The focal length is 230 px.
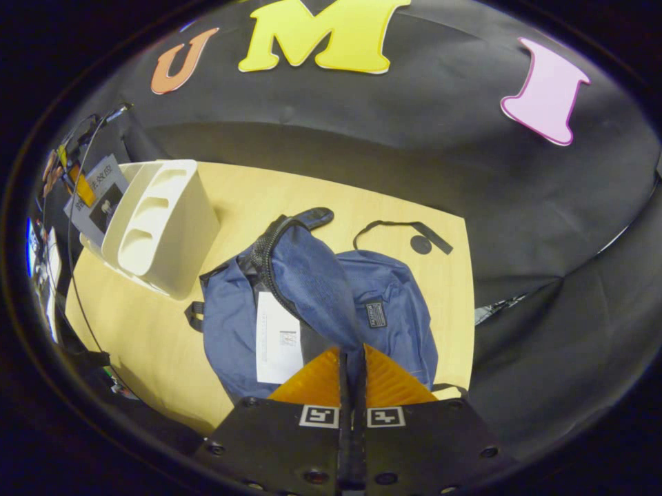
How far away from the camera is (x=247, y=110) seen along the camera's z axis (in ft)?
1.430

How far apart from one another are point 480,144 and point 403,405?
48.2cm

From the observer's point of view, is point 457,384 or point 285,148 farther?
point 285,148

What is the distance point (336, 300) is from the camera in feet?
0.422

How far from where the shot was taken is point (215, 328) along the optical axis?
1.089ft

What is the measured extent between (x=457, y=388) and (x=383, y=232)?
0.423 m

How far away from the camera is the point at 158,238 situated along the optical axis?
27.9 centimetres

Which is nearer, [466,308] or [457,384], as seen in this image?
[457,384]

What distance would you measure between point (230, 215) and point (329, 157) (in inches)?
11.41

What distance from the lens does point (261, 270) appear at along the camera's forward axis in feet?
0.380

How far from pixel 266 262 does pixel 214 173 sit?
672 millimetres

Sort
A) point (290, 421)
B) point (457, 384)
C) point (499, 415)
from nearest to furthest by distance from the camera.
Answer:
point (290, 421)
point (457, 384)
point (499, 415)

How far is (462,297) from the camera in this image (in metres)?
0.442

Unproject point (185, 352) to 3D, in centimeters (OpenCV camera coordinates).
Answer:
(-29.5, 21.9, 33.1)

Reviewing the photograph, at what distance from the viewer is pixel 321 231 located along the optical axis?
0.514 m

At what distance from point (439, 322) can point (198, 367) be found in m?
0.499

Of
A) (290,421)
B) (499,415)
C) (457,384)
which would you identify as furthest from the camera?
(499,415)

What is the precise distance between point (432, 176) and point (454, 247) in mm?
210

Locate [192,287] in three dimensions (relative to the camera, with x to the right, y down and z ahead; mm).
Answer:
(-294, 85, 409)

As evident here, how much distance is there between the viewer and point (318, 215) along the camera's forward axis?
52.1 cm

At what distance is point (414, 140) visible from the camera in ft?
1.294

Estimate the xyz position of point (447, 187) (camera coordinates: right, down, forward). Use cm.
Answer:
(27.5, -17.3, 48.2)

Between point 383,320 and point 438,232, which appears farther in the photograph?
point 438,232
